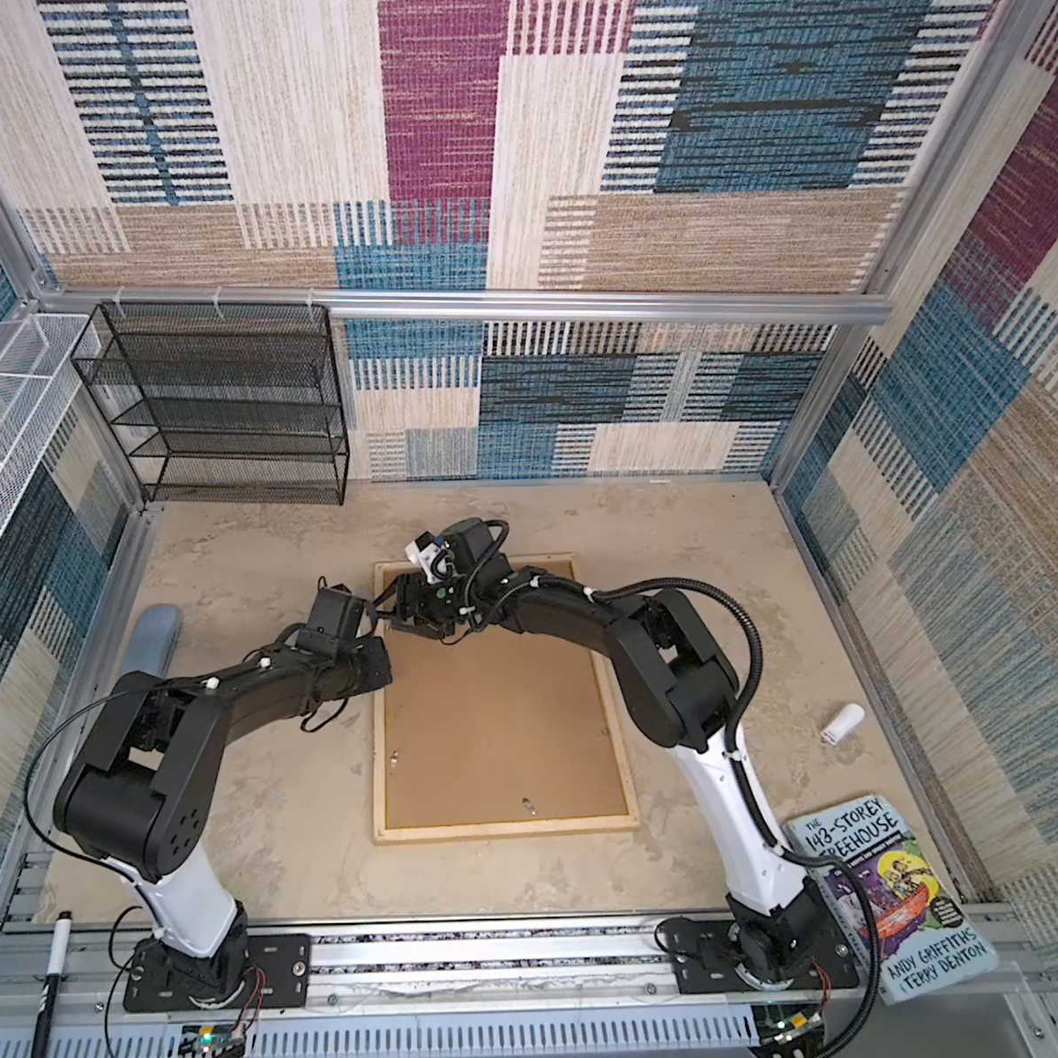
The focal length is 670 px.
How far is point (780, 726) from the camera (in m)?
0.935
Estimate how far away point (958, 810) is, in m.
0.865
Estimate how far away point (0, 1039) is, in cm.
71.5
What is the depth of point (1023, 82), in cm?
74.6
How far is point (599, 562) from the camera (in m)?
1.112
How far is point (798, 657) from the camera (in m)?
0.996
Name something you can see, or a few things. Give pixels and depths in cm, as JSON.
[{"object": "colourful treehouse book", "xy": [927, 939], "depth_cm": 74.4}, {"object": "black wire mesh shelf", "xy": [208, 404], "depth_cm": 113.0}, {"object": "small white cylinder", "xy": [850, 717], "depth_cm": 90.9}]
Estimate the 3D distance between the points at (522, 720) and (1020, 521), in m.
0.628
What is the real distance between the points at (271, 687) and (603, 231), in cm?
74.3
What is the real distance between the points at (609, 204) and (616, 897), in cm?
87.7
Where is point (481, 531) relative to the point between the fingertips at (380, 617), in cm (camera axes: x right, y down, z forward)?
14.1, -12.5, -14.0
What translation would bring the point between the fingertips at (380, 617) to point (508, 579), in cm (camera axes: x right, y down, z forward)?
17.2, -6.4, -16.6
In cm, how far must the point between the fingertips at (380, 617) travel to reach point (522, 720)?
25.3
